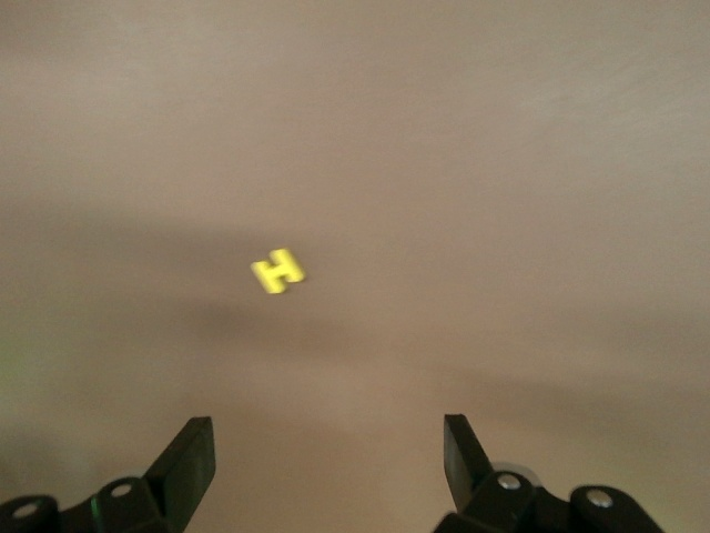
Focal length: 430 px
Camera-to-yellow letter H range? 37.4 cm
